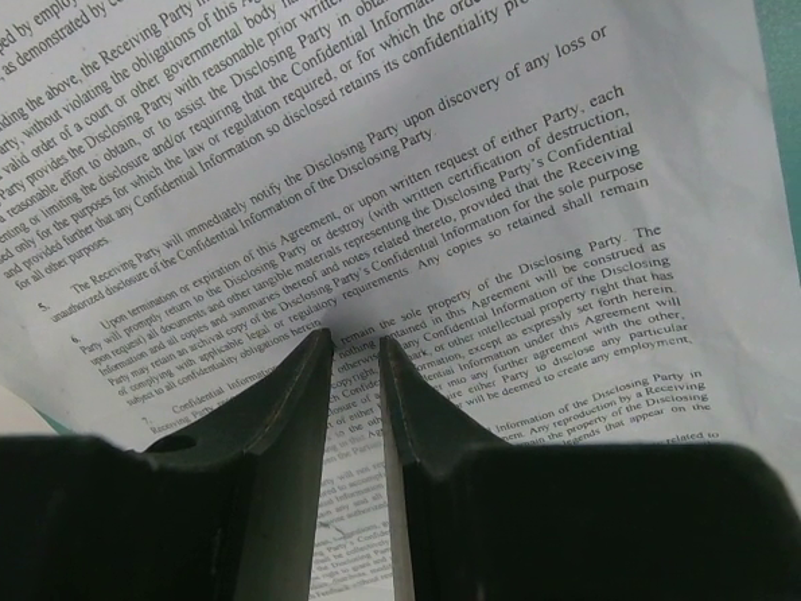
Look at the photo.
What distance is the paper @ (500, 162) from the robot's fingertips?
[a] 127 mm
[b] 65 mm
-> b
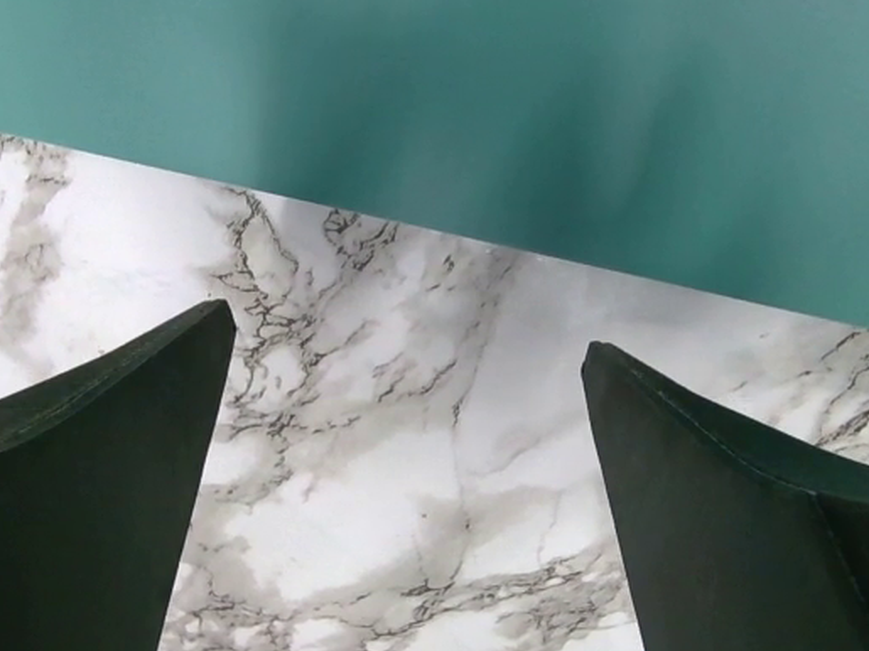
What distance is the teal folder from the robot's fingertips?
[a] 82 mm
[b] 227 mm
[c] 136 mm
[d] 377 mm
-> a
